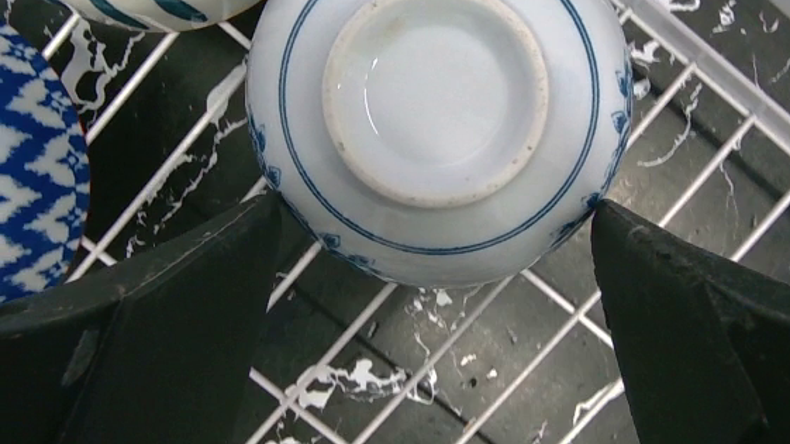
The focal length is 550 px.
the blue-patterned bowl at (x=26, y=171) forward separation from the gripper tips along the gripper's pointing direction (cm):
1.0
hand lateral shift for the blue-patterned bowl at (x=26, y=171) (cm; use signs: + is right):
-11.4
